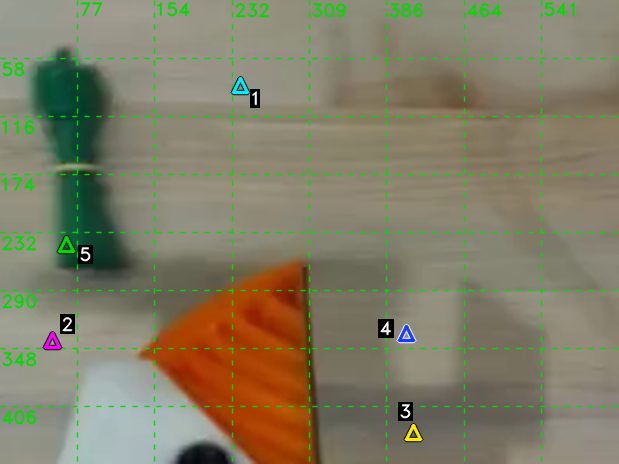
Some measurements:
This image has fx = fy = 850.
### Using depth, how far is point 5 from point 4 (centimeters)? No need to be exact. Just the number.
17

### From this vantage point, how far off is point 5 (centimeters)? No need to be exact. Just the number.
38

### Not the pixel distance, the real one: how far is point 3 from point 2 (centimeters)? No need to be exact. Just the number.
18

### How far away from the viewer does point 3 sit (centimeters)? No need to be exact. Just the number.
41

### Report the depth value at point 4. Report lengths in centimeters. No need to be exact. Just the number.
42

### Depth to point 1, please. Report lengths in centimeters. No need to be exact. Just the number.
42

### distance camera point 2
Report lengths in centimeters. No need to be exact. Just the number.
40

